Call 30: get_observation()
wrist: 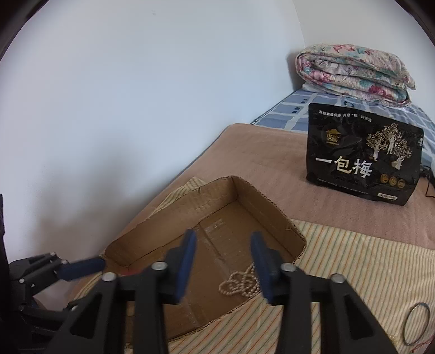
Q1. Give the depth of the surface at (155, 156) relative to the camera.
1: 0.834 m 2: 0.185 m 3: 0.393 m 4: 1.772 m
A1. 3: 0.393 m

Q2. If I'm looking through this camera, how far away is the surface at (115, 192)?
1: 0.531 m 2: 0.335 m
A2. 2: 0.335 m

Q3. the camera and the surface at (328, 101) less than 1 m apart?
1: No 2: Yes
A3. 2: Yes

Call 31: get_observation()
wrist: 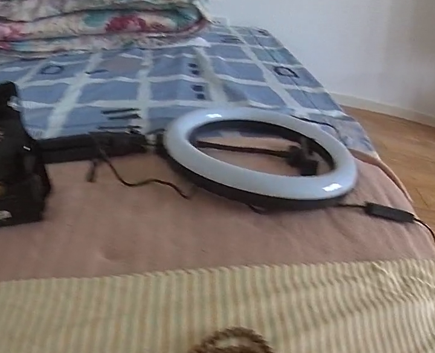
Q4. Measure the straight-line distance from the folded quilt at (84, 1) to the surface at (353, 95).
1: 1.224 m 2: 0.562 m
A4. 1: 1.224 m

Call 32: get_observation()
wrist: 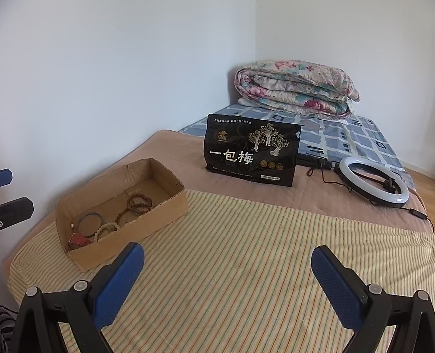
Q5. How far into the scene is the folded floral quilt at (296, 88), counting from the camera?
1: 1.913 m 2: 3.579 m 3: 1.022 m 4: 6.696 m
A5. 3: 1.022 m

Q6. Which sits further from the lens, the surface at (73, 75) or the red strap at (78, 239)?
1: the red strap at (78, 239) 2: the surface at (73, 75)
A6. 2: the surface at (73, 75)

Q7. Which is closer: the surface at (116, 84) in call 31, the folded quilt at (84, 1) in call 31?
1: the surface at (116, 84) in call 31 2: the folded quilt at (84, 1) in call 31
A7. 1: the surface at (116, 84) in call 31

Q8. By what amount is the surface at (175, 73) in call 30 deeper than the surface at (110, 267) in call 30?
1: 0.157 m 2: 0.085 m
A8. 1: 0.157 m

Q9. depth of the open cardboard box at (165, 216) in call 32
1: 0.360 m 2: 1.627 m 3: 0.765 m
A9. 1: 0.360 m

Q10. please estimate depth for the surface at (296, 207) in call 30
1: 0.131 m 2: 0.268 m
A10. 2: 0.268 m

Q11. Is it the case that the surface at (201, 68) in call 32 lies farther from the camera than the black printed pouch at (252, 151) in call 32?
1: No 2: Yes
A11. 2: Yes

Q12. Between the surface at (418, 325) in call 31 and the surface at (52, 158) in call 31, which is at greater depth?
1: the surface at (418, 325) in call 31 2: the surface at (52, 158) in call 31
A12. 2: the surface at (52, 158) in call 31

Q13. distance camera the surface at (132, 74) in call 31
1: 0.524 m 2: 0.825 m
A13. 2: 0.825 m

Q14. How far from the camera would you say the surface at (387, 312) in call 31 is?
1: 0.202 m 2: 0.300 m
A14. 2: 0.300 m

